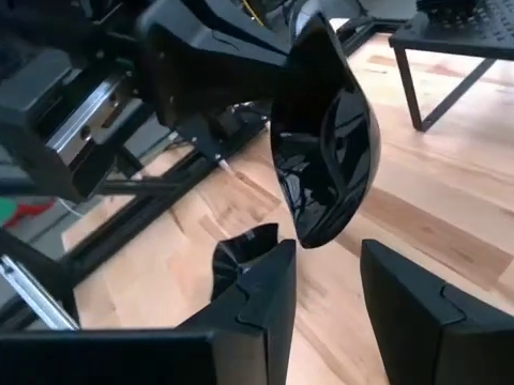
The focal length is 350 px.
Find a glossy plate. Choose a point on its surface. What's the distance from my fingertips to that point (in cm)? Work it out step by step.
Where the fingertips would meet: pixel (333, 251), depth ≈ 10.9 cm
Glossy plate: pixel (326, 128), depth ≈ 16.8 cm
Ahead = object depth - fingertip depth = 16.8 - 10.9 = 5.9 cm
Right of the fingertips ≈ 0.2 cm
Down from the fingertips ≈ -4.9 cm
Total distance = sqrt(ahead^2 + right^2 + down^2) = sqrt(5.9^2 + 0.2^2 + (-4.9)^2) = 7.7 cm
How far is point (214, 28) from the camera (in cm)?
17.0
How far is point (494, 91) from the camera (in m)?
0.461
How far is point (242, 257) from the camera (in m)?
0.420
